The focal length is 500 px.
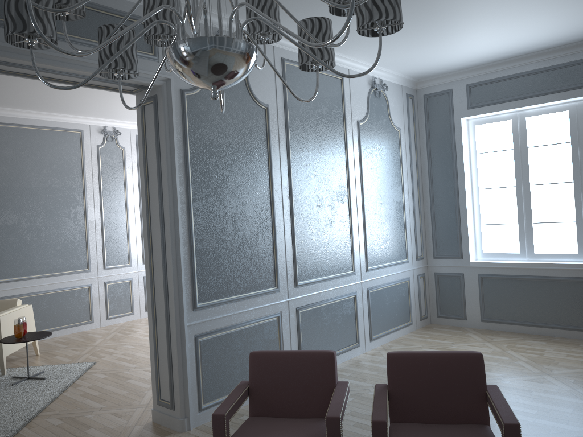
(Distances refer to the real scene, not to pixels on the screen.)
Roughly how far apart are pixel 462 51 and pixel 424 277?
2.42 metres

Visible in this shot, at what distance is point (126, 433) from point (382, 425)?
1897 mm

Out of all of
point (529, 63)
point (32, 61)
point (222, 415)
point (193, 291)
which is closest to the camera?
point (32, 61)

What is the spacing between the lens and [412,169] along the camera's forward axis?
5.55m

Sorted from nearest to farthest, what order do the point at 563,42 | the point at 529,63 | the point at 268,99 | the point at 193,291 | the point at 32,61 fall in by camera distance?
the point at 32,61 < the point at 193,291 < the point at 268,99 < the point at 563,42 < the point at 529,63

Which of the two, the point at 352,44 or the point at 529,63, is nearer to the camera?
the point at 352,44

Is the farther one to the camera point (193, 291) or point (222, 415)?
point (193, 291)

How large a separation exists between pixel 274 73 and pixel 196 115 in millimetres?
908

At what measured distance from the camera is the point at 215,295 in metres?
3.41

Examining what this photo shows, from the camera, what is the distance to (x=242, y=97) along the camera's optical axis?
3.69m

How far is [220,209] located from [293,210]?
2.46 feet

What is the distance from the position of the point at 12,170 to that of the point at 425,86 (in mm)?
4855

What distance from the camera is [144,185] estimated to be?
3.33 metres

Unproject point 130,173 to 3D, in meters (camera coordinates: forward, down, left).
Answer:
(7.03, -0.50, 2.25)

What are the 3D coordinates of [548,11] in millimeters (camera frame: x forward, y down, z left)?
(3807, -1498, -1938)

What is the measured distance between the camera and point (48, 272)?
6.14 metres

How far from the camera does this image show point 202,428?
10.5 feet

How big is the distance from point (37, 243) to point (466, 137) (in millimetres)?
5127

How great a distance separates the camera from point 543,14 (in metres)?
3.87

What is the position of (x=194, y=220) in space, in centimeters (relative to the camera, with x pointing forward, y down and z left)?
(331, 7, 63)

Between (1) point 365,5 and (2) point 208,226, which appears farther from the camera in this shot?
(2) point 208,226

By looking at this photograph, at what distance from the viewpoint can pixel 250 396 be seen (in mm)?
2560

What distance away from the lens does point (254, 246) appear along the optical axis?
3705mm
